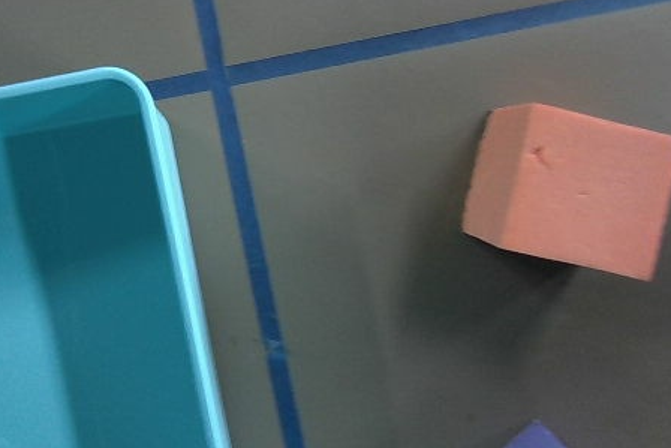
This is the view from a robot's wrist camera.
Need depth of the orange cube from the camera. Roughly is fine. approximately 280 millimetres
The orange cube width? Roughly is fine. approximately 82 millimetres
